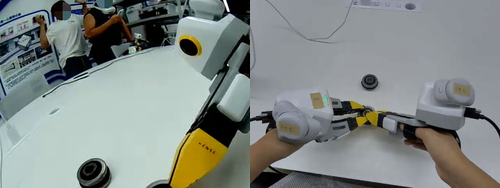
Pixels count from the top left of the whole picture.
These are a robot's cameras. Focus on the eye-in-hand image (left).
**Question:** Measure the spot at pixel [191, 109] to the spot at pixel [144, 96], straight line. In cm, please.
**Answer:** Roughly 13.2 centimetres.

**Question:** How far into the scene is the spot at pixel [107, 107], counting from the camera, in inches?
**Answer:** Roughly 14.1 inches.

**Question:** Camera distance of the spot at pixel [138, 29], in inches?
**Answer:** Roughly 128.7 inches.

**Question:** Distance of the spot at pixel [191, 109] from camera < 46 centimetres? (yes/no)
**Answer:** Yes.

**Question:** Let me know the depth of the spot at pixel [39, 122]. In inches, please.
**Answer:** Roughly 17.4 inches.

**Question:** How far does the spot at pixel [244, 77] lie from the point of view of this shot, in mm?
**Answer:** Roughly 74 millimetres.

